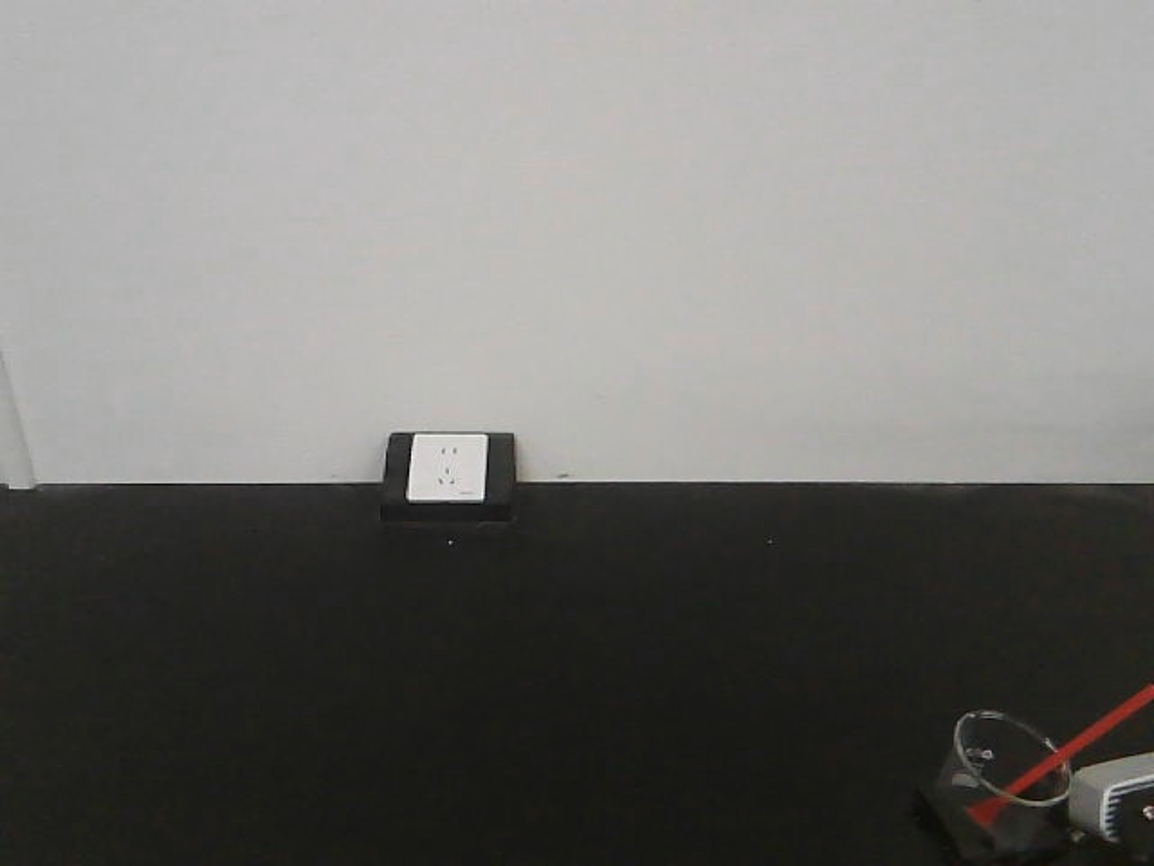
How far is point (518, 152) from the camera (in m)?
0.91
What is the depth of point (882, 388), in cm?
103.6
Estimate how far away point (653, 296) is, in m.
0.98
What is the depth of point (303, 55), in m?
0.88
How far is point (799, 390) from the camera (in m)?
1.02
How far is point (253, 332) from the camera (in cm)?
100.0
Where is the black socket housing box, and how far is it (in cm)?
(500, 506), 99.0 cm
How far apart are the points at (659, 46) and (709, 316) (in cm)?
28.4
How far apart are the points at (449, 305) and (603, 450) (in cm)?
24.7
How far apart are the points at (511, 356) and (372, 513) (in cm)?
23.9
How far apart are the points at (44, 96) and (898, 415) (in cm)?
97.8
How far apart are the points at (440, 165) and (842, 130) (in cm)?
41.8
